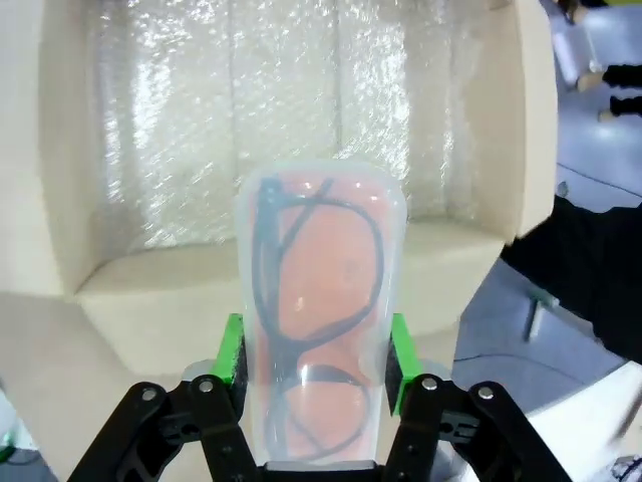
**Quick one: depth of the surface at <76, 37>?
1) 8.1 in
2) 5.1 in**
1) 8.1 in

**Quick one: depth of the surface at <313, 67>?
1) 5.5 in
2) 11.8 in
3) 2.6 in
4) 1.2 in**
2) 11.8 in

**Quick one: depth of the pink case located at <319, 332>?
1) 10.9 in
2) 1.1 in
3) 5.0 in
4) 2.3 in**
3) 5.0 in

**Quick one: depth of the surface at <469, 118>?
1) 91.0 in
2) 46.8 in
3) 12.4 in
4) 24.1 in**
3) 12.4 in

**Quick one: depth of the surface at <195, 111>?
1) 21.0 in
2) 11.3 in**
2) 11.3 in

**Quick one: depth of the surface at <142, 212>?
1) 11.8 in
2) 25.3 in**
1) 11.8 in

